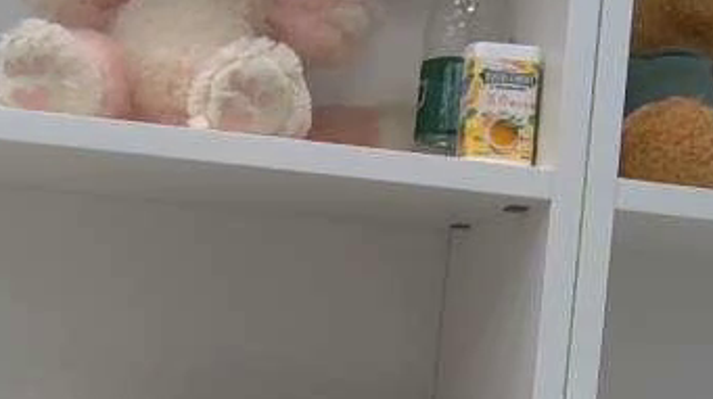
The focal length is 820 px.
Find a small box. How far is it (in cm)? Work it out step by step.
Position in the image: (504, 74)
Opposite edges: (463, 99), (538, 105)
Apparent span = sqrt((538 - 463)^2 + (105 - 99)^2) = 75 px
True span ≈ 4.6 cm
Distance = focal length * true span / apparent span = 820 * 4.6 / 75 = 50.3 cm
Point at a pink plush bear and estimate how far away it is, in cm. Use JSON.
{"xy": [193, 38], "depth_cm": 54.9}
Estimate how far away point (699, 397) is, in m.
0.721
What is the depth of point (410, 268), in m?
0.702
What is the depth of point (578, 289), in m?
0.467
